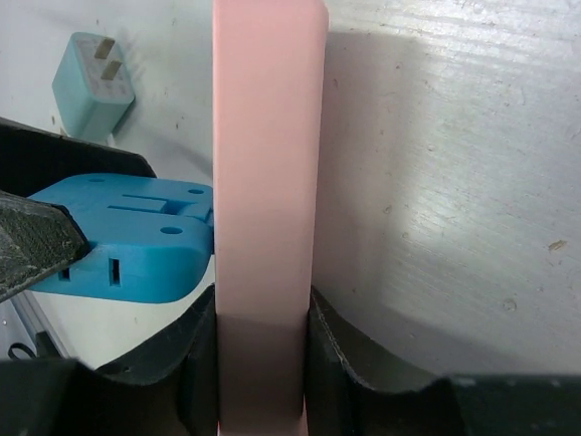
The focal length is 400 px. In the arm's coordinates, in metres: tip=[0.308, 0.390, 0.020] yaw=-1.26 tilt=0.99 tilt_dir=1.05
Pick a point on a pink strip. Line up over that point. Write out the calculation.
Pink strip: at (269, 40)
Spot straight below the gripper: (288, 286)
Offset right in the picture ≈ 0.031 m, after correcting for the viewing angle (in raw pixels, the point is left of the landing spot)
Offset up in the picture ≈ 0.077 m
Picture right, in the arm's axes = (cos(yaw), sin(yaw)) = (cos(-1.26), sin(-1.26)) = (0.306, -0.952)
Picture up, in the arm's axes = (-sin(yaw), cos(yaw)) = (0.952, 0.306)
Move = offset right × picture right + offset up × picture up = 0.031 × (0.306, -0.952) + 0.077 × (0.952, 0.306) = (0.083, -0.006) m
Target = tip + move = (0.308, 0.390) + (0.083, -0.006) = (0.391, 0.384) m
Length of the move = √(0.083² + (-0.006)²) = 0.083 m
Lined up before moving (within 0.02 m)? 0.083 ≥ 0.02, so no
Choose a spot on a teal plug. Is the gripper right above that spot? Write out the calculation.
Teal plug: at (92, 85)
Spot straight below the gripper: (288, 286)
Offset right in the picture ≈ -0.115 m
Offset up in the picture ≈ 0.089 m
Picture right, in the arm's axes = (cos(yaw), sin(yaw)) = (cos(-1.26), sin(-1.26)) = (0.306, -0.952)
Picture up, in the arm's axes = (-sin(yaw), cos(yaw)) = (0.952, 0.306)
Move = offset right × picture right + offset up × picture up = -0.115 × (0.306, -0.952) + 0.089 × (0.952, 0.306) = (0.050, 0.137) m
Target = tip + move = (0.308, 0.390) + (0.050, 0.137) = (0.358, 0.527) m
Length of the move = √(0.050² + 0.137²) = 0.146 m
Lined up (within 0.02 m)? 0.146 ≥ 0.02, so no
